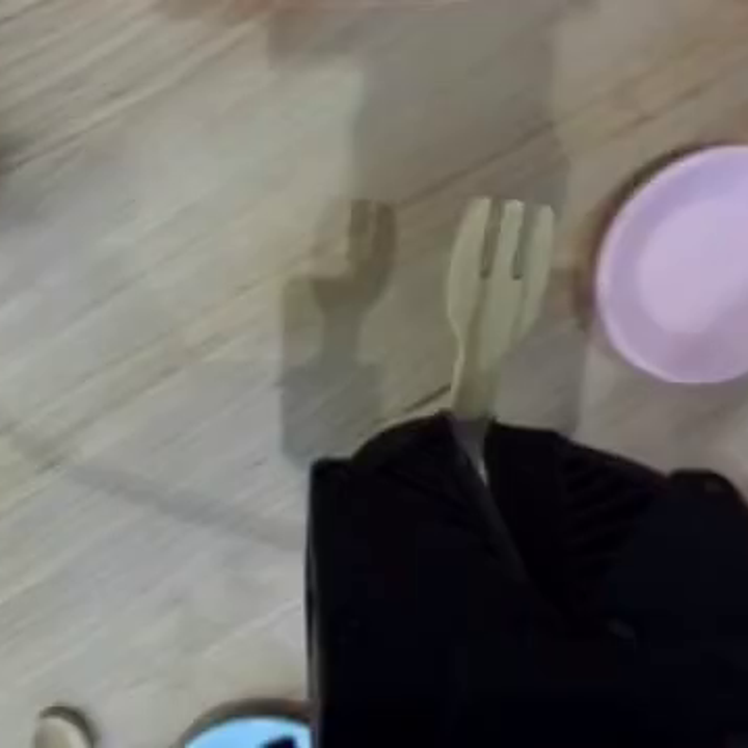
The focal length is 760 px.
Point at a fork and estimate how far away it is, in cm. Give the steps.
Pixel: (501, 260)
Edges: (466, 421), (515, 202)
Apparent span = √((515 − 466)² + (421 − 202)²) = 224 px
Actual span ≈ 5.8 cm
Depth = focal length × actual span / apparent span = 760 × 5.8 / 224 = 19.7 cm
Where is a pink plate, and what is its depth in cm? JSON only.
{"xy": [724, 237], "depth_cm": 25.4}
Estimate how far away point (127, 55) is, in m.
0.24
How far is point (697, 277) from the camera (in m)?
0.26
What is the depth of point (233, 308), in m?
0.26
